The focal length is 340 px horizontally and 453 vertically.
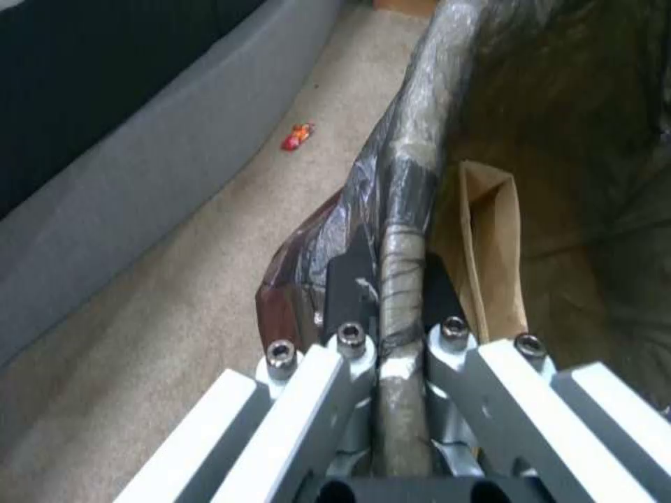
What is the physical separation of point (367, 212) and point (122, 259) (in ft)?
1.831

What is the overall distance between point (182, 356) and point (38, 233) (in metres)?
0.212

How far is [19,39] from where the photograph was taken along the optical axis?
1.050 ft

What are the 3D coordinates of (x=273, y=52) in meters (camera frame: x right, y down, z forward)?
(-0.123, -0.304, 0.684)

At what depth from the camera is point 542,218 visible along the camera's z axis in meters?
0.242

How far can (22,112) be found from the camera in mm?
343

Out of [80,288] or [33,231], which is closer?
[33,231]

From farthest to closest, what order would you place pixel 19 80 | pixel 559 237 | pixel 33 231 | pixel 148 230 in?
pixel 148 230, pixel 33 231, pixel 19 80, pixel 559 237

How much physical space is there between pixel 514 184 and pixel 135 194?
1.692 feet

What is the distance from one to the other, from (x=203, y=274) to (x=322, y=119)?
15.88 inches

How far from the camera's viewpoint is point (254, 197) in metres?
0.664

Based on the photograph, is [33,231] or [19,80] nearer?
[19,80]

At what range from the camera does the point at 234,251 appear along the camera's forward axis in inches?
23.38

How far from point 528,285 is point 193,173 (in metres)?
0.535

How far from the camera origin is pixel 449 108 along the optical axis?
3.87 inches

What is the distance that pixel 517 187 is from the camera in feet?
0.767

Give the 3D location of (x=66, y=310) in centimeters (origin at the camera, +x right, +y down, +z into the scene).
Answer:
(-41.1, 6.5, 51.4)

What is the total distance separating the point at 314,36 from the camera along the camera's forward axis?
877 millimetres

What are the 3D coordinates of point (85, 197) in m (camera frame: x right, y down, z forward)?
(-0.335, -0.057, 0.452)

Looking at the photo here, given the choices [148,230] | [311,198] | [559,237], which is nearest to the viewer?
[559,237]

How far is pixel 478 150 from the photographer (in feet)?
0.704

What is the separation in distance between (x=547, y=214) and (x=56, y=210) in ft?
1.773

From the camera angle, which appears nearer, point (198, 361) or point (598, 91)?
point (598, 91)
